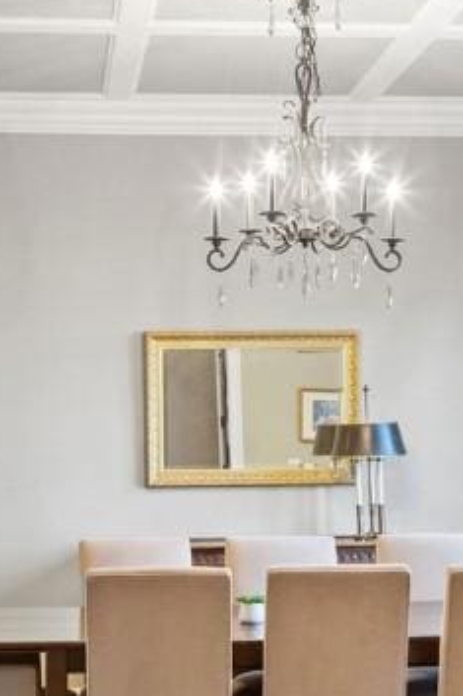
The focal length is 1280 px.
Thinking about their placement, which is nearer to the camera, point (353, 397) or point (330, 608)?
point (330, 608)

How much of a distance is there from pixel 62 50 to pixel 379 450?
214cm

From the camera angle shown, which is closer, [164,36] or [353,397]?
[164,36]

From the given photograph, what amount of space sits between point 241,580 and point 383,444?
37.6 inches

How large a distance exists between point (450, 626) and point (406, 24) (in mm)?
2439

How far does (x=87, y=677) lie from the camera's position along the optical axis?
3.67 metres

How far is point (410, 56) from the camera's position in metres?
5.46

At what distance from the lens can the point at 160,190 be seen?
6.14m

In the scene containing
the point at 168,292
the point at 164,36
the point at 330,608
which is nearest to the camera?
the point at 330,608

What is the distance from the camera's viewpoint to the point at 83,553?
16.6 feet

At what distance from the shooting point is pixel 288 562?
507 cm

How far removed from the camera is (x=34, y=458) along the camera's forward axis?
5.97 m

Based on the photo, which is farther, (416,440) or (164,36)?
(416,440)

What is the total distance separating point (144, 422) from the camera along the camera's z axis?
604 centimetres

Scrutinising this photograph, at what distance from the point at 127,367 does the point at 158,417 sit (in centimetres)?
28

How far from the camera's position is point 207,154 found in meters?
6.18

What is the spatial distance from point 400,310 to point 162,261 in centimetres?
117

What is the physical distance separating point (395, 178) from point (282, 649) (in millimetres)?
2919

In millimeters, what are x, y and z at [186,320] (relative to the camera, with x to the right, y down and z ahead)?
(-216, -128, 6111)

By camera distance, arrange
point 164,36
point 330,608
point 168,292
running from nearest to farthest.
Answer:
1. point 330,608
2. point 164,36
3. point 168,292

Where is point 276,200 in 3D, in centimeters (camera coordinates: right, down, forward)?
(21, -68, 606)

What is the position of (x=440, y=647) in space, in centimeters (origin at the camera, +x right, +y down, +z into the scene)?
(63, 91, 387)

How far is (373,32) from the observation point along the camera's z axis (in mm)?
5155
